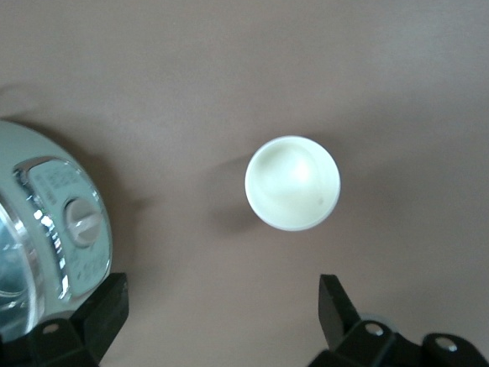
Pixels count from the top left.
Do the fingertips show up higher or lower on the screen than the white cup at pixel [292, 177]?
Lower

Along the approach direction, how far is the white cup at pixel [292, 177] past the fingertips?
0.146 m

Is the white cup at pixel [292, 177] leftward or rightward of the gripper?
Right

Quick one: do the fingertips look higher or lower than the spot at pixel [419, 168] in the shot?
Lower

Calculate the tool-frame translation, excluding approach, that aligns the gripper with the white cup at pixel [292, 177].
Right 0.056 m, then up 0.042 m

